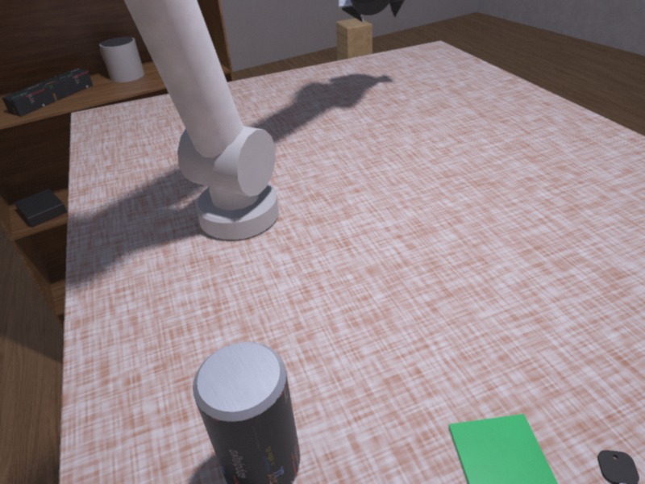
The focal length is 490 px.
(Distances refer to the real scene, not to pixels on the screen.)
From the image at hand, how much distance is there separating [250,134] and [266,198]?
0.107 m

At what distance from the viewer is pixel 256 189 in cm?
64.6

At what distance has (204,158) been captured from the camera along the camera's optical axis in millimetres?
614

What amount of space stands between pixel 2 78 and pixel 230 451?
4.063 feet

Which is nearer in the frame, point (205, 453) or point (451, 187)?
point (205, 453)

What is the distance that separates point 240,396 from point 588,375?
33.9cm

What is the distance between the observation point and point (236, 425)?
325mm

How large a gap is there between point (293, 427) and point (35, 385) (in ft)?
4.730

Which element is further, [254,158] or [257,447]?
[254,158]

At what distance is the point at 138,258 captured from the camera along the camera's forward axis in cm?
65.0

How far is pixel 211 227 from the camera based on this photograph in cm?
66.2

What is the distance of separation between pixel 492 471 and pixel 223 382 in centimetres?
23.1

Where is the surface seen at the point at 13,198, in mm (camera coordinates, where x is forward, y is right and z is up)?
(1335, -840, 119)

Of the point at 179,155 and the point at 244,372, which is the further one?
the point at 179,155

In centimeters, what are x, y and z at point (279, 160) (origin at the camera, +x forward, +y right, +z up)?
(83.5, -7.3, 13.8)

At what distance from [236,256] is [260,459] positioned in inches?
12.72

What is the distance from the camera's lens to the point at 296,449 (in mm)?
395

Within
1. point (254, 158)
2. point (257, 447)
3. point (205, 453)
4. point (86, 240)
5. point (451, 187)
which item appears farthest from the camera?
point (451, 187)

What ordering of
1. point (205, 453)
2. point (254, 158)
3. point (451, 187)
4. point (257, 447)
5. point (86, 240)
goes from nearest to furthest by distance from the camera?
1. point (257, 447)
2. point (205, 453)
3. point (254, 158)
4. point (86, 240)
5. point (451, 187)

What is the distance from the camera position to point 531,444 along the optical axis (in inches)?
16.28

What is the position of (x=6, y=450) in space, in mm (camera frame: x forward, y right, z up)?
(1337, -862, -567)

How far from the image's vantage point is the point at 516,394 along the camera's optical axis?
0.457 meters

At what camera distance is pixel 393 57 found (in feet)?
3.965
